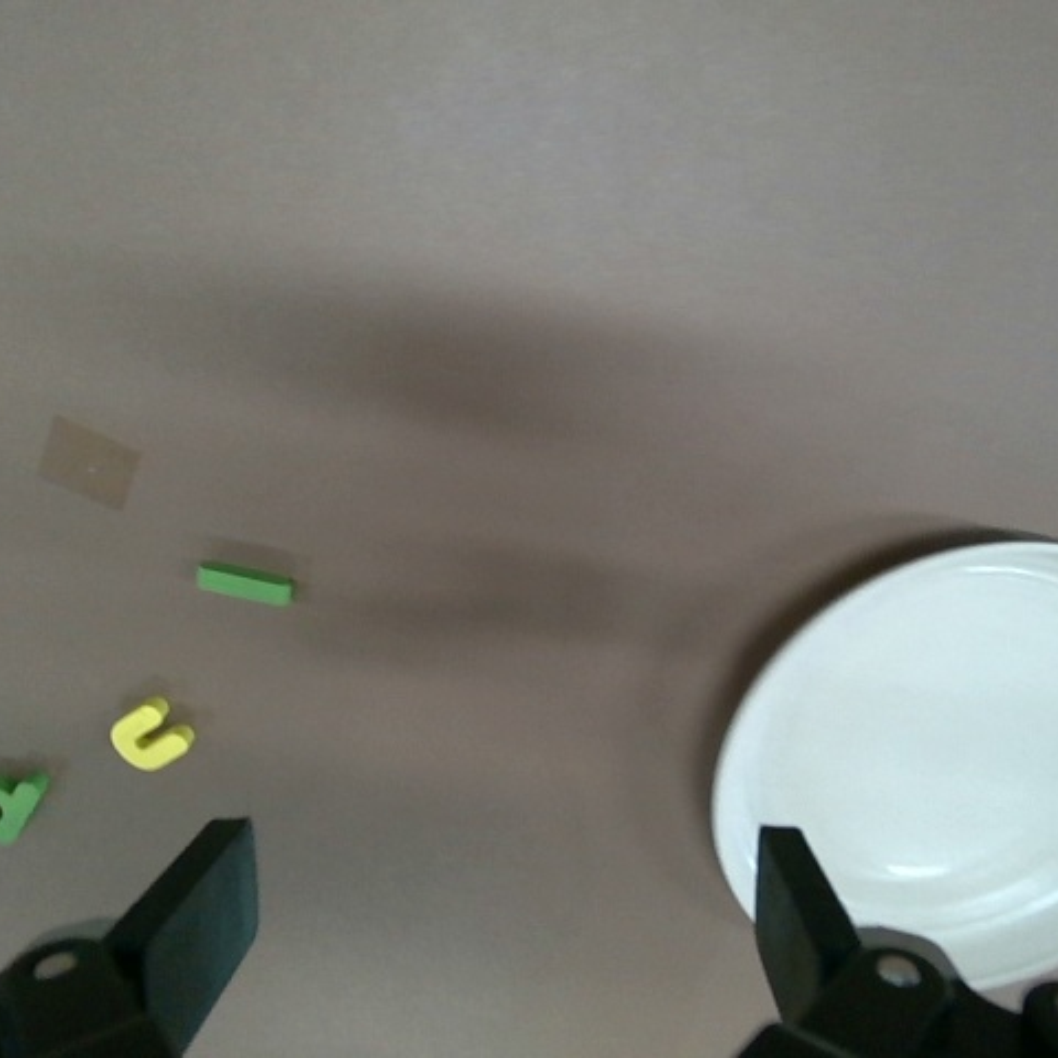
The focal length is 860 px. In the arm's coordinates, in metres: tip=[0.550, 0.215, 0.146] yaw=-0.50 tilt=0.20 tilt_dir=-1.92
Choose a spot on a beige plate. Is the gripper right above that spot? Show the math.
Beige plate: at (984, 761)
Where the gripper would land: (521, 569)
Error right in the picture ≈ 0.181 m
Error up in the picture ≈ -0.085 m
Picture right, in the arm's axes = (cos(yaw), sin(yaw)) = (cos(-0.50), sin(-0.50)) = (0.878, -0.479)
Picture up, in the arm's axes = (-sin(yaw), cos(yaw)) = (0.479, 0.878)
Move = error right · picture right + error up · picture up = 0.181 · (0.878, -0.479) + (-0.085) · (0.479, 0.878) = (0.118, -0.161) m
Goal = tip + move = (0.550, 0.215) + (0.118, -0.161) = (0.668, 0.054) m
Length of the move = √(0.118² + (-0.161)²) = 0.200 m
Lined up (within 0.02 m)? 0.200 ≥ 0.02, so no
